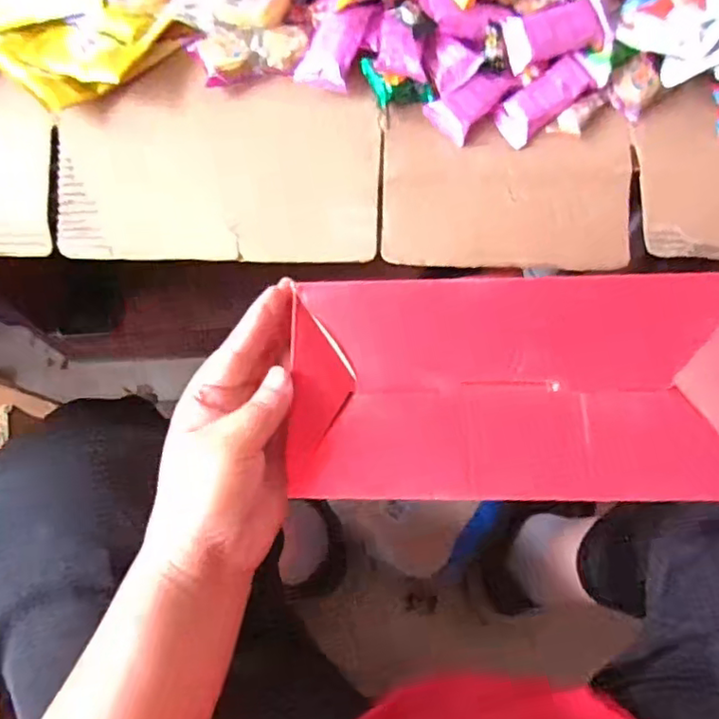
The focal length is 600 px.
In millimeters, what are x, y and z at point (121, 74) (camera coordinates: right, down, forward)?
(-204, -245, 520)

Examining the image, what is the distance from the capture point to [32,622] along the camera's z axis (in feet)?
1.216

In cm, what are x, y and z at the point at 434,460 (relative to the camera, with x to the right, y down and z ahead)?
(4.2, 5.7, 33.9)

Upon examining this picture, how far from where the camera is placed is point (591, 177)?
0.528 m

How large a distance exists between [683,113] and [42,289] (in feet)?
2.415

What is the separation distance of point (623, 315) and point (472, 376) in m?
0.093

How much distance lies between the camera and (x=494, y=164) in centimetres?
52.8

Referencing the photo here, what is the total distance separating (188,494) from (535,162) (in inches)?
15.85

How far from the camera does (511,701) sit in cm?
42.5

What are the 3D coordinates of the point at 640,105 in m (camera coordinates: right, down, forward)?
(0.248, -0.224, 0.530)

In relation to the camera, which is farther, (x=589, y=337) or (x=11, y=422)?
(x=11, y=422)

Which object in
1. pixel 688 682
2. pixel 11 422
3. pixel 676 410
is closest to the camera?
pixel 676 410

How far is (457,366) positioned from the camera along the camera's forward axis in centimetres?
35.3

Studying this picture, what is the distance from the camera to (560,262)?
0.535 metres

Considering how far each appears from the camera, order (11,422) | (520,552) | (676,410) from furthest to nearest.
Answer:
(520,552) → (11,422) → (676,410)

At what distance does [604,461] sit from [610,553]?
29.2 centimetres

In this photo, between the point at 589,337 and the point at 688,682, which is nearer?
the point at 589,337

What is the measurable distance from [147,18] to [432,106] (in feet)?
0.855

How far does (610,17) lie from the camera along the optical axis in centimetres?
54.3

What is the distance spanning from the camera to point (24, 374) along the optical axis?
0.951 metres

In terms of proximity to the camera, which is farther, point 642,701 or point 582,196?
point 582,196

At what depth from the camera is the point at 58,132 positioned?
52.0cm

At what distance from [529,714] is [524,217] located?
38.5 cm
